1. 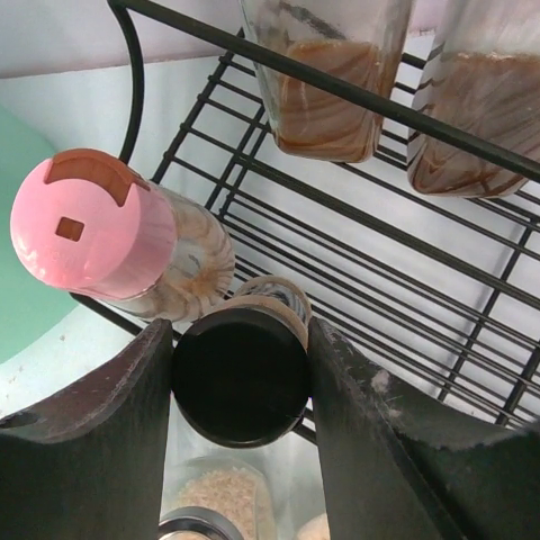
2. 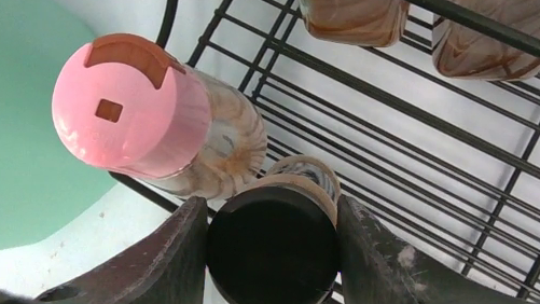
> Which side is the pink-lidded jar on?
Left
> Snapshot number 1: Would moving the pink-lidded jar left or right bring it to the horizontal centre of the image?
Right
